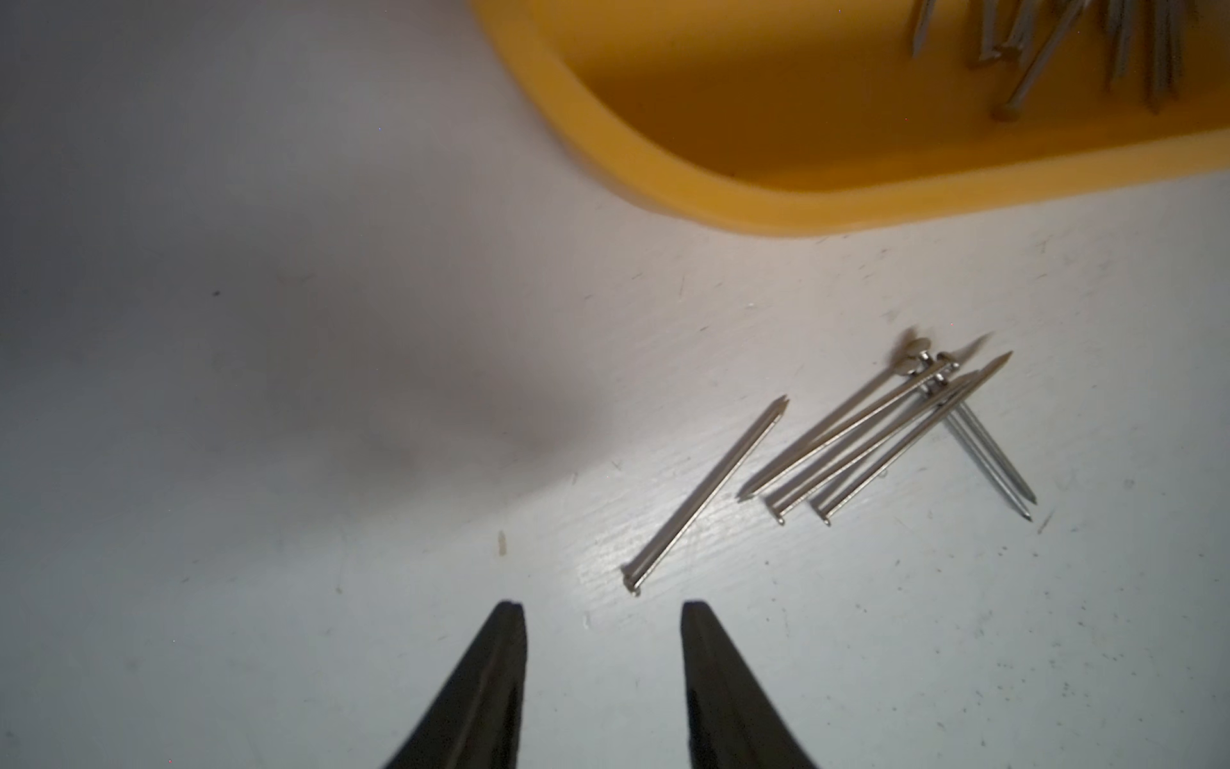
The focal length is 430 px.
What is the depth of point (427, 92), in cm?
11.1
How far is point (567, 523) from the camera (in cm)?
13.5
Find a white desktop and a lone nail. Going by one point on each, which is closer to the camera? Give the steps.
White desktop: at (267, 199), depth ~ 11.2 cm
Lone nail: at (708, 489), depth ~ 13.8 cm
Compare the depths: 11.2 < 13.8
Answer: white desktop
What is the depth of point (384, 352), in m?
0.121
